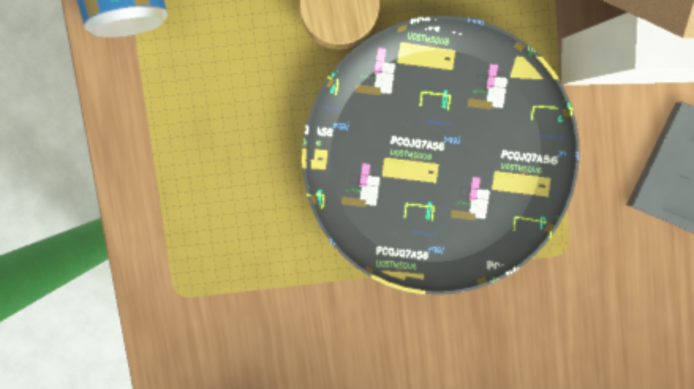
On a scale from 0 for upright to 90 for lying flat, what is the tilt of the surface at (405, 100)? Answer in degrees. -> 90
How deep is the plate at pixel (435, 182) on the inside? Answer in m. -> 0.018
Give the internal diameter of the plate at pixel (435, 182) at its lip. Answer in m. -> 0.187
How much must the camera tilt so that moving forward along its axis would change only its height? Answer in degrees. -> 7
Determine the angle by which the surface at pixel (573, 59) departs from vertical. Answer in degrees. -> 0
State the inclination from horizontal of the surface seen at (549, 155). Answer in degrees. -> 33
